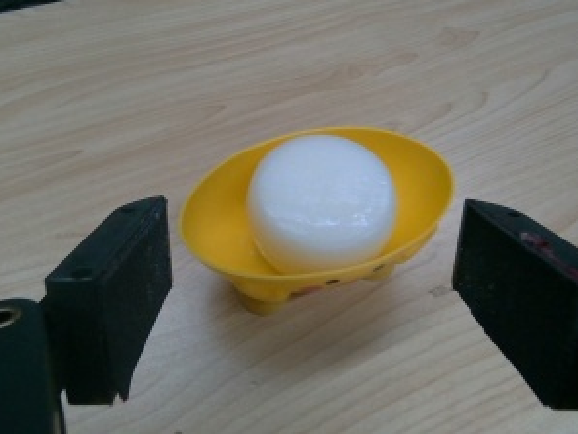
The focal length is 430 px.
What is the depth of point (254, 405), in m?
0.190
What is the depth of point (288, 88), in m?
0.310
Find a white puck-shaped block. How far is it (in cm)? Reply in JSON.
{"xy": [321, 188], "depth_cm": 17.9}
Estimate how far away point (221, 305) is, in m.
0.216
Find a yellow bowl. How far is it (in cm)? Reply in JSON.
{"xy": [215, 229], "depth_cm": 19.7}
